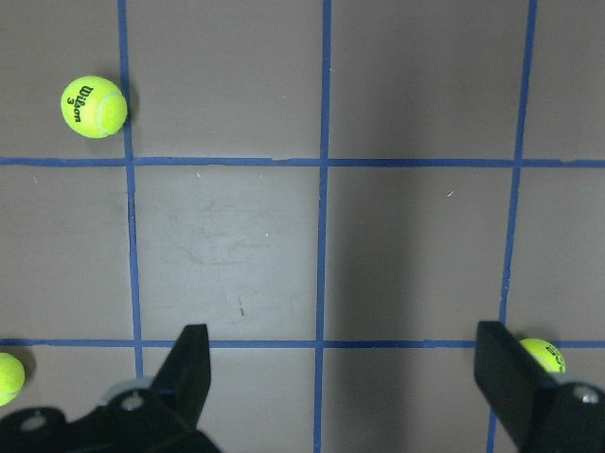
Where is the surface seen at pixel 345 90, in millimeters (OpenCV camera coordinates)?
(51, -164, 532)

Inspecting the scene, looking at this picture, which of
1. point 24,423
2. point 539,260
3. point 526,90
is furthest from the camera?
point 539,260

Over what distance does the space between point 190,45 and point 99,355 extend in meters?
0.41

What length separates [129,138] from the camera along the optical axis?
21.42 inches

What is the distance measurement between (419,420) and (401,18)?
1.707 feet

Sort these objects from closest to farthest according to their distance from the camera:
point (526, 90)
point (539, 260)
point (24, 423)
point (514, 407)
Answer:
point (24, 423) → point (514, 407) → point (526, 90) → point (539, 260)

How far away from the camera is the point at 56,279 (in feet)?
1.89

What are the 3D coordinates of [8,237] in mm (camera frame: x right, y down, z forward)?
(-374, 14, 566)

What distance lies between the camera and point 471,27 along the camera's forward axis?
20.42 inches

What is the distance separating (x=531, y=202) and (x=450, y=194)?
104 millimetres

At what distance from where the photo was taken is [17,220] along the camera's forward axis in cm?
56.2

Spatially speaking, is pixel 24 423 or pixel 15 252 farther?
pixel 15 252

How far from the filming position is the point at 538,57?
524 millimetres

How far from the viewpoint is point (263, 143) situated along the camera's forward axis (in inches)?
21.41

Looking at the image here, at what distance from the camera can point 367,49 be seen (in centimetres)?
52.4

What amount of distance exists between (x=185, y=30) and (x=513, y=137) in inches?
16.40

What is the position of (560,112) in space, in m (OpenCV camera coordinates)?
(0.315, -0.140, 0.534)

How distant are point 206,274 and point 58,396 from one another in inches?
10.57

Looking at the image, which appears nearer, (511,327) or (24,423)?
(24,423)

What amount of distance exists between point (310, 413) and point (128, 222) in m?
0.35

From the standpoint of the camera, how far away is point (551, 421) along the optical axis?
9.0 cm

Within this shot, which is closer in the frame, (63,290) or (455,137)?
(455,137)

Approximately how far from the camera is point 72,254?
1.868ft
